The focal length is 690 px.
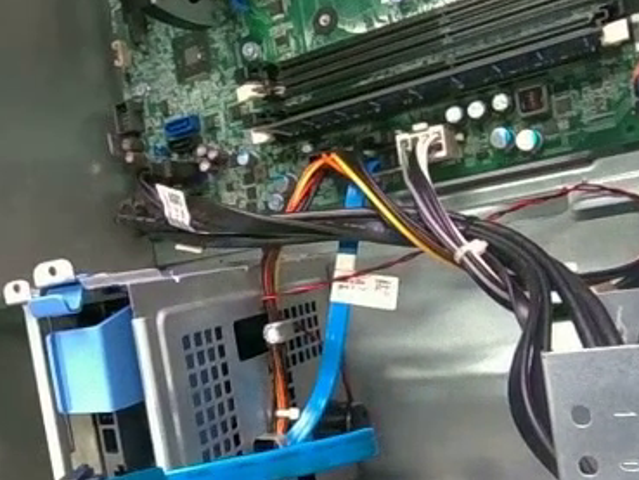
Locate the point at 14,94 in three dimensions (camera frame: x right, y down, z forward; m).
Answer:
(-0.133, -0.064, 0.293)

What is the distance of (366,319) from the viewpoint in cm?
33.1

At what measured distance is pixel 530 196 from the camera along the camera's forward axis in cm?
28.7

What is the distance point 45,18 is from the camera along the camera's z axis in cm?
32.4

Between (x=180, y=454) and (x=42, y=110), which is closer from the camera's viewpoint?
(x=180, y=454)

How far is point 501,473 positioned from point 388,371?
6.7cm

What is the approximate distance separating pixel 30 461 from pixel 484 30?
0.249 metres

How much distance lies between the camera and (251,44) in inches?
12.98

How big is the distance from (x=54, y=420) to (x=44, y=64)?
180mm

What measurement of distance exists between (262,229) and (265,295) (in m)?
0.027

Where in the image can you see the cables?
(371, 208)

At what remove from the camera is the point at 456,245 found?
236mm

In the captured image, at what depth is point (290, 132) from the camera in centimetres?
30.8

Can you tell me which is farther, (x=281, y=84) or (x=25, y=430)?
(x=281, y=84)

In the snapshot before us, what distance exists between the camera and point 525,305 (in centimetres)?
22.2

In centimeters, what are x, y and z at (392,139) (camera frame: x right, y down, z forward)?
(2.9, -4.0, 29.0)

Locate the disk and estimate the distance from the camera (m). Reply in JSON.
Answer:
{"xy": [135, 439], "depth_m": 0.205}

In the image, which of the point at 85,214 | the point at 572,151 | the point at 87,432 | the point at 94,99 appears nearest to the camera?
the point at 87,432

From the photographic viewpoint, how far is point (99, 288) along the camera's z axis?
21.1 cm
